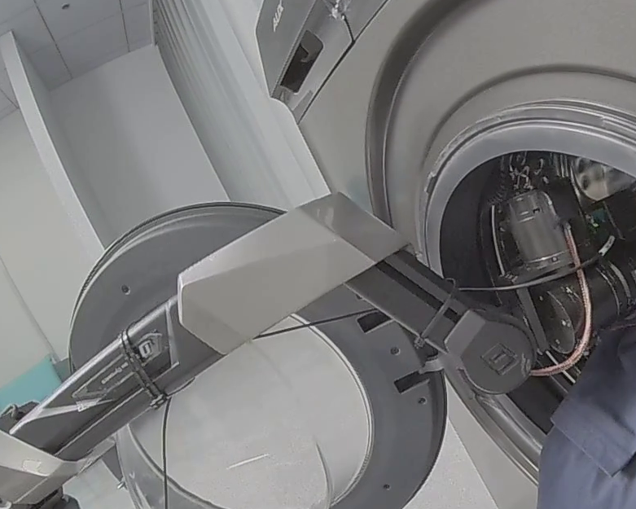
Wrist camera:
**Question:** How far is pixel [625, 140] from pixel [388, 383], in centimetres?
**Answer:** About 33.7 cm.

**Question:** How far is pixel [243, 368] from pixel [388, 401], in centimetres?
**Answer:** About 15.8 cm.

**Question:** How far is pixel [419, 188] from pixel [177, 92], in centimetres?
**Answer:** About 443.1 cm.

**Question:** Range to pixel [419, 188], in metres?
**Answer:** About 0.333 m.

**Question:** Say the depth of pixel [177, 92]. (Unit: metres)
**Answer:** About 4.213 m.

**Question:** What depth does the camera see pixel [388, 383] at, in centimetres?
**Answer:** About 42.1 cm.

